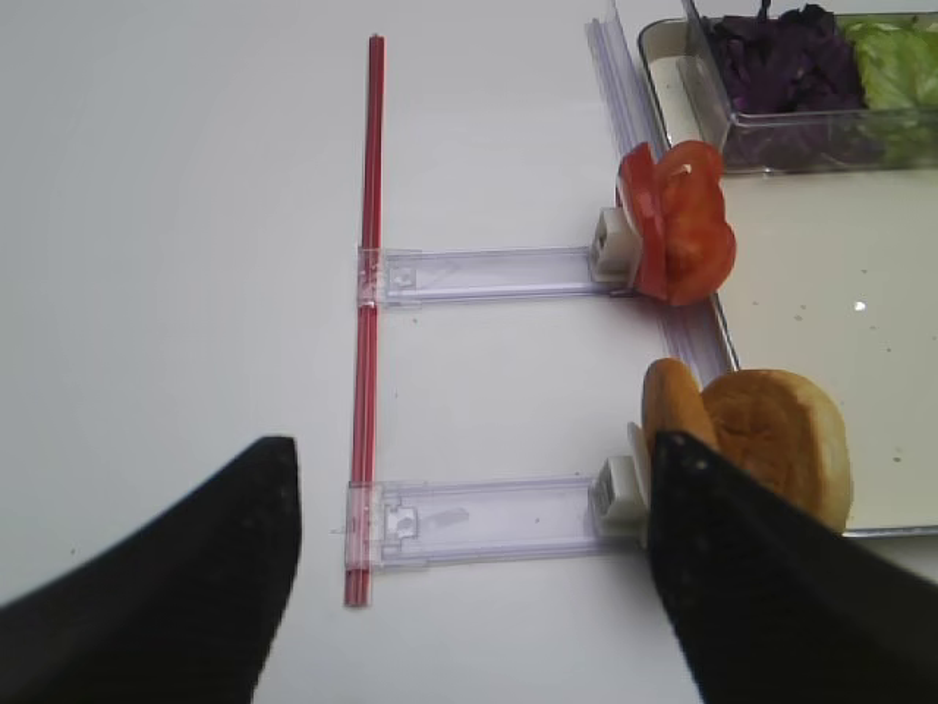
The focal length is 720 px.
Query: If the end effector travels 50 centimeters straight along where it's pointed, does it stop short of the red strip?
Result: no
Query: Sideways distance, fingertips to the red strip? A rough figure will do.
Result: left 5 centimeters
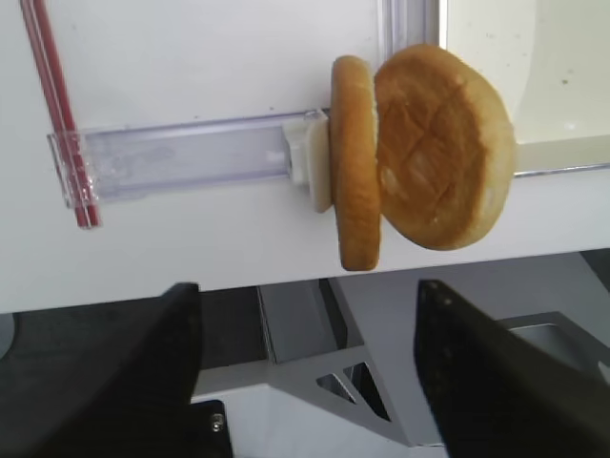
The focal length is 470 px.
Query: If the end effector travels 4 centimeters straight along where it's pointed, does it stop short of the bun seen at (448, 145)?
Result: yes
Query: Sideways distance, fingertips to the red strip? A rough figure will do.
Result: left 12 centimeters
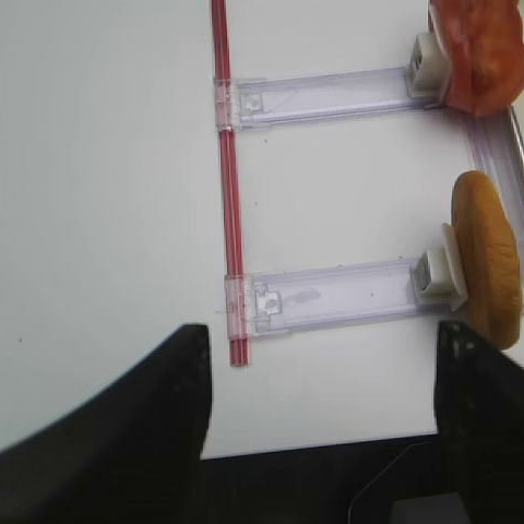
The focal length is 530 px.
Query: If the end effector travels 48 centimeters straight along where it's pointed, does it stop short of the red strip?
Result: no
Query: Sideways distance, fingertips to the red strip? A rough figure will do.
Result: left 7 centimeters
